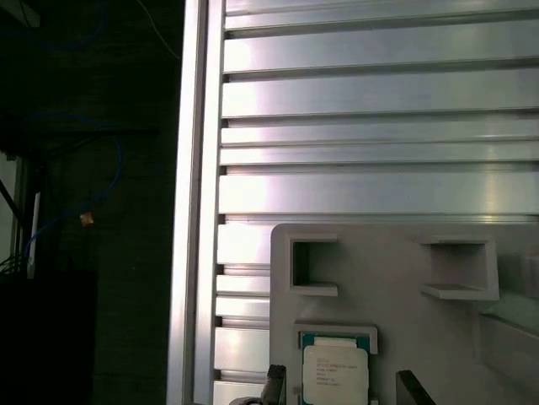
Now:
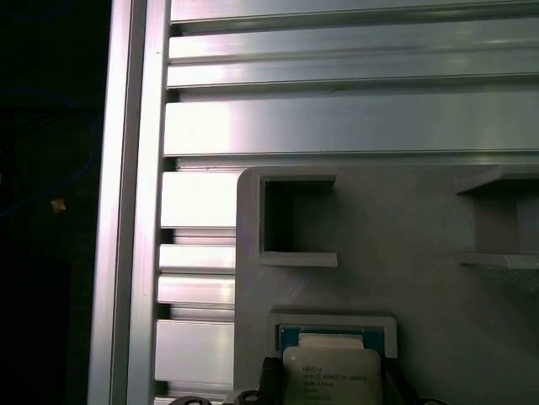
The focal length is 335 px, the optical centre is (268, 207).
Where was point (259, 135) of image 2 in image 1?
[286, 199]
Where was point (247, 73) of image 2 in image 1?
[276, 156]
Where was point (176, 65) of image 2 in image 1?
[226, 148]
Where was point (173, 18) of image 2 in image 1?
[223, 114]
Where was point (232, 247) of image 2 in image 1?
[266, 278]
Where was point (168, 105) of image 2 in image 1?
[221, 177]
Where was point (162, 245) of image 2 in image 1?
[218, 276]
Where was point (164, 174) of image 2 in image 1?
[219, 226]
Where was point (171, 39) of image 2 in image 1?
[222, 129]
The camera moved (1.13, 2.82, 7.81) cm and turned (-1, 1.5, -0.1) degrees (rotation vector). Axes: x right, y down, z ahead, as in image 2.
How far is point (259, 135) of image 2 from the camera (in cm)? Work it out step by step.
Match in image 1: (286, 199)
Lens distortion: small
Corrected for the turn = (286, 199) rotated by (1, -1.5, 0.1) degrees = (277, 193)
Shift in y = 193 - 135 = 58 px
Pixels from centre = 193 - 207 = -14 px
Depth = (focal length * move down - pixels from centre * move ahead) / shift = (335 * 2.82 - (-14) * 7.81) / 58 = (944.7 - (-109.34)) / 58 = 1054.04 / 58 = 18.2 cm
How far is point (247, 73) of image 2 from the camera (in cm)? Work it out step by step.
Match in image 1: (276, 156)
Lens distortion: small
Corrected for the turn = (276, 156) rotated by (1, -1.5, 0.1) degrees = (267, 150)
Shift in y = 150 - 73 = 77 px
Pixels from centre = 150 - 207 = -57 px
Depth = (focal length * move down - pixels from centre * move ahead) / shift = (335 * 2.82 - (-57) * 7.81) / 77 = (944.7 - (-445.17)) / 77 = 1389.87 / 77 = 18.1 cm
